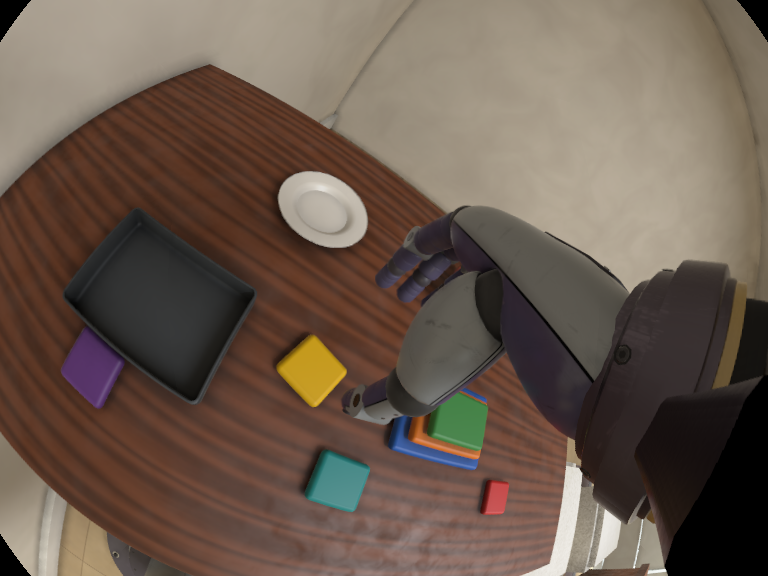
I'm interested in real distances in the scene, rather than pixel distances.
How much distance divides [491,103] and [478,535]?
6.698ft

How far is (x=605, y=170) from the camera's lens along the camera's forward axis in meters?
1.442

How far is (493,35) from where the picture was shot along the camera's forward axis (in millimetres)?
1064

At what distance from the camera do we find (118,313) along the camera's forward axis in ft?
0.591

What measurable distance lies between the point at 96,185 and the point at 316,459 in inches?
16.99

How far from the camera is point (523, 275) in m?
0.068

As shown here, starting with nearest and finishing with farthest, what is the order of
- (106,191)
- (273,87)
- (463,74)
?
1. (106,191)
2. (273,87)
3. (463,74)

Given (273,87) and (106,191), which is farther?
(273,87)

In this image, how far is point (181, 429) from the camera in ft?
0.593

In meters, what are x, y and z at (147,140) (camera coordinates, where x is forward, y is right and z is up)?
(0.256, -0.349, 0.218)

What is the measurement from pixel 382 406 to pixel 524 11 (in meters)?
2.019

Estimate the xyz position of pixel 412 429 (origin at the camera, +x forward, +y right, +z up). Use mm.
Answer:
(291, 33, -165)

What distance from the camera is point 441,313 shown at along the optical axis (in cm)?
8.5

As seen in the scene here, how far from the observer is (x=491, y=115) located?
149.3cm

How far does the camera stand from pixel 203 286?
0.811 feet

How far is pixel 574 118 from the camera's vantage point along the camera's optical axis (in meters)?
1.279

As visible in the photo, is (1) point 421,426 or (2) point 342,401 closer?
(2) point 342,401

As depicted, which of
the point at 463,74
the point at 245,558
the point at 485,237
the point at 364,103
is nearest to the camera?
the point at 485,237

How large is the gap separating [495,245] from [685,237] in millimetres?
3139

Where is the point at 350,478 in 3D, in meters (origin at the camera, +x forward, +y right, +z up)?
(0.237, -0.035, -0.198)

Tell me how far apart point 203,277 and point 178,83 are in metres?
0.442

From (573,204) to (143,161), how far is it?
7.979 feet

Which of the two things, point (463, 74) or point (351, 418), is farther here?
point (463, 74)
